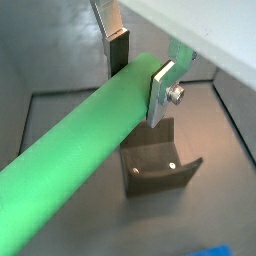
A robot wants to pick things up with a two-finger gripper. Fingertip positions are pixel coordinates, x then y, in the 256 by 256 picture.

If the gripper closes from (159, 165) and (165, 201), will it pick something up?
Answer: Yes

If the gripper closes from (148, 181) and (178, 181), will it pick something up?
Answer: No

